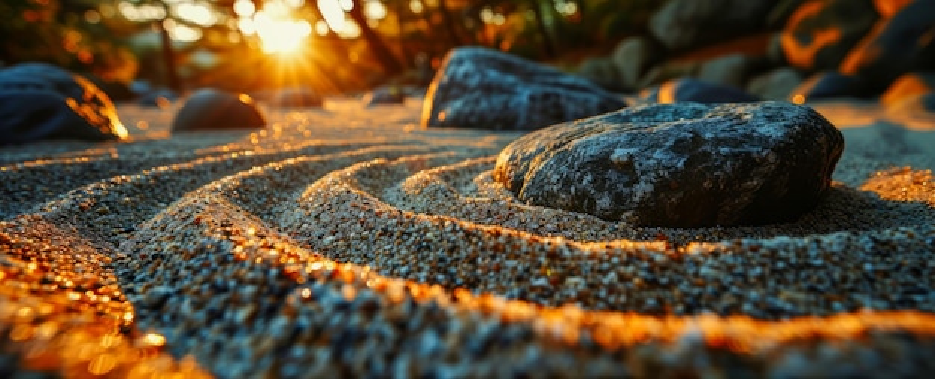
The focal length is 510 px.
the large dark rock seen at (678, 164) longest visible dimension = 270 mm
